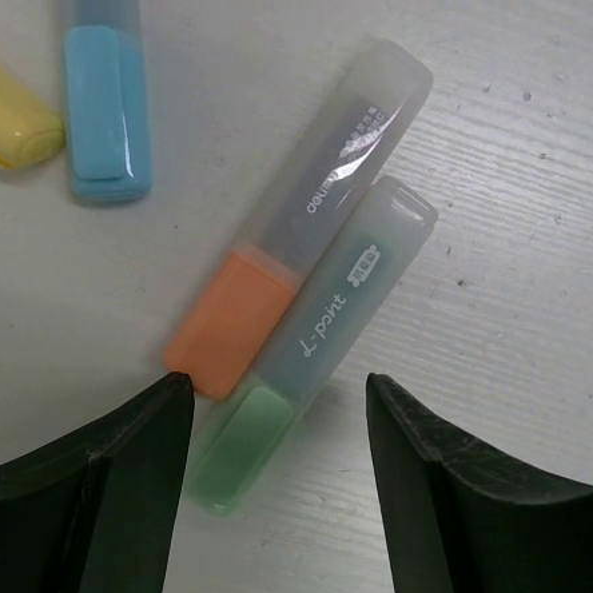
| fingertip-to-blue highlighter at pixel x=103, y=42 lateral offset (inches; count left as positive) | 1.9 |
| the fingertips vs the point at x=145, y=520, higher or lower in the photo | higher |
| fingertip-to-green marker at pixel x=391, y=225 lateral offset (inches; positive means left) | -1.3 |
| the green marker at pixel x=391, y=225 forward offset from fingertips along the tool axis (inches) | 1.5 |
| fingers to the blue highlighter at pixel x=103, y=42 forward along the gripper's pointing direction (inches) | 2.8 |
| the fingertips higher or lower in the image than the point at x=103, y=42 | lower |
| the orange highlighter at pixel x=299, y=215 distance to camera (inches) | 6.1 |
